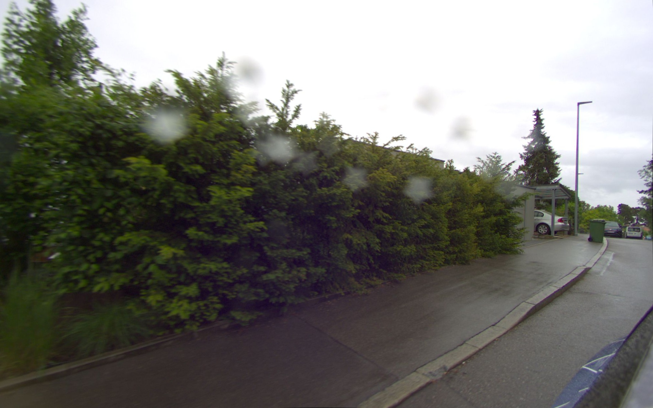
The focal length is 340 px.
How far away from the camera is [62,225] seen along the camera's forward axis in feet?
10.4

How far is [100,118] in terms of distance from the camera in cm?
349

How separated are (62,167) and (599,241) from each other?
19.8m

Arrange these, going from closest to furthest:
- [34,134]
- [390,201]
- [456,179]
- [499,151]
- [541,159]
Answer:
[34,134], [390,201], [456,179], [499,151], [541,159]

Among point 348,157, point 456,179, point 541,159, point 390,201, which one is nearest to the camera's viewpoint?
point 348,157

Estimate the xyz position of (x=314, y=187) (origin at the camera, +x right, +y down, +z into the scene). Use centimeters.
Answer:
(-11, -16, 466)

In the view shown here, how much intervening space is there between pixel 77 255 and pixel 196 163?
4.45ft

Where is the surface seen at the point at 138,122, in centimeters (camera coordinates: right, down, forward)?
(-185, -76, 341)

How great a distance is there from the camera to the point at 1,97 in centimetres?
320

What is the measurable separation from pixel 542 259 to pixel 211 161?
8905 mm

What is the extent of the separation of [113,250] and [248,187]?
1483 mm

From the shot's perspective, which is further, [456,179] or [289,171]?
[456,179]

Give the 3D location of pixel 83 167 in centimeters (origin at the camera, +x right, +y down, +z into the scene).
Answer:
(-218, -29, 309)

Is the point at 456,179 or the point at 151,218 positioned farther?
the point at 456,179

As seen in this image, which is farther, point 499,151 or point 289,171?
point 499,151

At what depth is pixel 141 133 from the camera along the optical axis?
335cm

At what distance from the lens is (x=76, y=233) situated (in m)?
3.15

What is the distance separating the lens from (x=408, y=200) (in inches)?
245

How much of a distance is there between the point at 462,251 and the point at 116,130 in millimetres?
7150

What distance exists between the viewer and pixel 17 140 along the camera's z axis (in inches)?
142

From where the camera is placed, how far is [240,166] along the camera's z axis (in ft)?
13.0

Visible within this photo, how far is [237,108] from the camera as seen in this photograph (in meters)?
3.63

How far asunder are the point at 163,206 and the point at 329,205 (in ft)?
6.97
